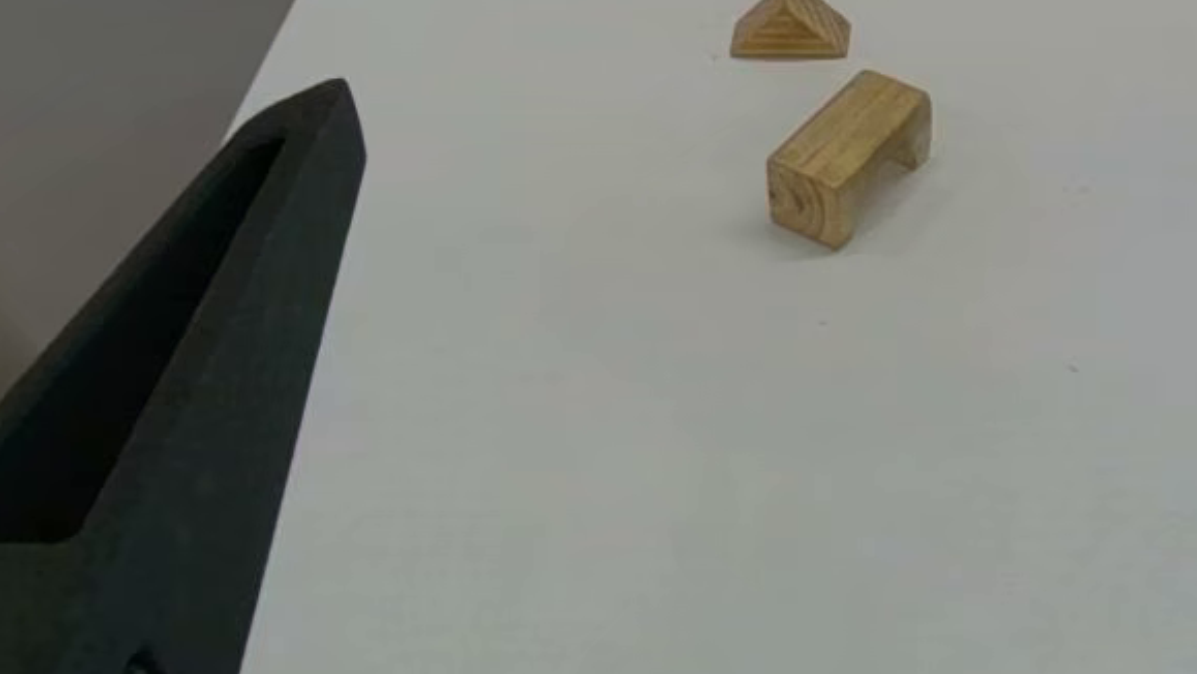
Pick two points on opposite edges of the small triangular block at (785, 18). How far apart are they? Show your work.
Physical span ≈ 4.2 cm
Endpoints: (741, 18), (844, 18)
Span in pixels = 844 - 741 = 103 px
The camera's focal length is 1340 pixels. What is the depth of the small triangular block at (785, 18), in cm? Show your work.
Depth = focal length * physical span / span in pixels = 1340 * 4.2 / 103 = 54.6 cm
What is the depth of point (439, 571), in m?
0.369
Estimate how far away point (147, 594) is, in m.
0.075
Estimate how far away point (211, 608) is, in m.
0.083
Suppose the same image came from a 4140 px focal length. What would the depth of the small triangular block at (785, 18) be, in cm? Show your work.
Depth = focal length * physical span / span in pixels = 4140 * 4.2 / 103 = 168.8 cm
